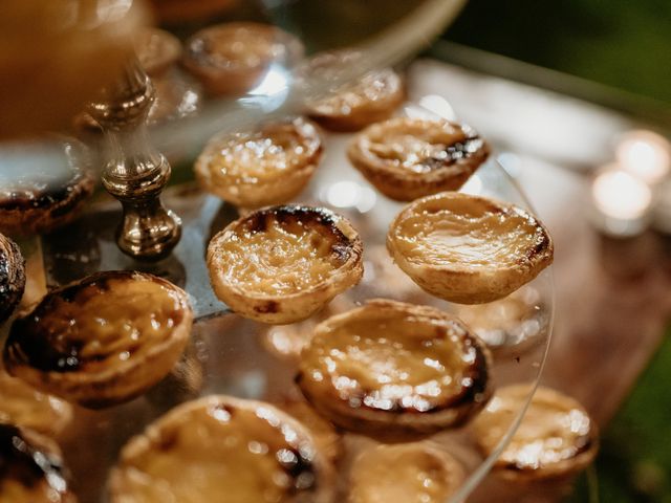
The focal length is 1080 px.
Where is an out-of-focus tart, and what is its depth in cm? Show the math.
Location: (394, 371)
Opposite edges: (300, 365), (489, 375)
Size in pixels = sqrt((489 - 300)**2 + (375 - 365)**2) = 189 px
Actual size ~ 7.1 cm
Distance = focal length * actual size / size in pixels = 1080 * 7.1 / 189 = 40.6 cm
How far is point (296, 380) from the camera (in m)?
0.409
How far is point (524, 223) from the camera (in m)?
0.453
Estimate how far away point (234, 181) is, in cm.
47.9
